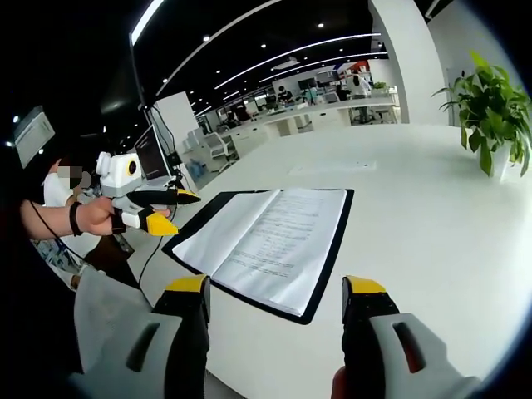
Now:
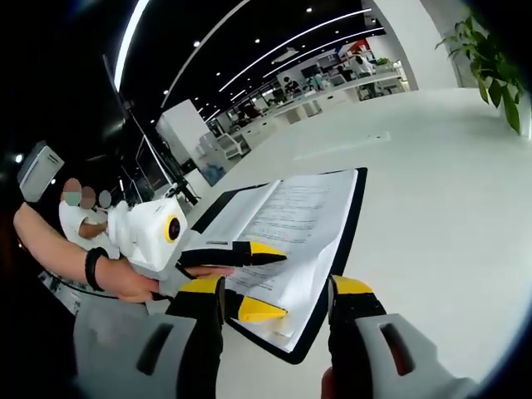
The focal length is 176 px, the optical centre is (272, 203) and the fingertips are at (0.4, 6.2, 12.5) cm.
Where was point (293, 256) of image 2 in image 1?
[296, 250]
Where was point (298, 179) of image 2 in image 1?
[296, 191]
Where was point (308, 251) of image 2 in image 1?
[308, 248]
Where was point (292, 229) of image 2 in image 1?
[294, 229]
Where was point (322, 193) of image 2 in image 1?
[318, 205]
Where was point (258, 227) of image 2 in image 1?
[264, 225]
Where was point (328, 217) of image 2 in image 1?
[323, 224]
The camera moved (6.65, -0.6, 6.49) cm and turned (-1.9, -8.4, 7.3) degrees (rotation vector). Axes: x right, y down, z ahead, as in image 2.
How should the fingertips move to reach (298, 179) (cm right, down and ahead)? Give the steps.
Same point in image 1: (296, 191)
Lens distortion: small
Corrected for the turn = (296, 191) rotated by (1.9, 8.4, -7.3) degrees = (321, 180)
Parallax in x = 321 - 298 = 23 px
Pixels from centre = 321 - 272 = 49 px
Depth = (focal length * move right - pixels from centre * move ahead) / parallax = (176 * 6.65 - 49 * 6.49) / 23 = (1170.4 - 318.01) / 23 = 852.39 / 23 = 37.1 cm
Right of the camera ~ 5.4 cm
Down from the camera ~ -5.2 cm
From the fingertips = (right, down, depth) - fingertips = (5.4, -5.2, 37.1) - (0.4, 6.2, 12.5) = (5.0, -11.4, 24.6) cm
Is that point where the fingertips would close? no
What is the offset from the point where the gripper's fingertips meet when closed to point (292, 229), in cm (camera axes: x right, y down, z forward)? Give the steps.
Same point in image 1: (294, 229)
Lens distortion: small
Corrected for the turn = (294, 229) rotated by (1.9, 8.4, -7.3) degrees = (324, 219)
Parallax in x = 324 - 292 = 32 px
Pixels from centre = 324 - 272 = 52 px
Depth = (focal length * move right - pixels from centre * move ahead) / parallax = (176 * 6.65 - 52 * 6.49) / 32 = (1170.4 - 337.48) / 32 = 832.92 / 32 = 26.0 cm
Right of the camera = (x - centre x) * depth / focal length = (292 - 272) * 26.0 / 176 = 3.0 cm
Down from the camera = (y - centre y) * depth / focal length = (229 - 203) * 26.0 / 176 = 3.8 cm
From the fingertips = (right, down, depth) - fingertips = (3.0, 3.8, 26.0) - (0.4, 6.2, 12.5) = (2.6, -2.4, 13.5) cm
Is that point where the fingertips would close? no
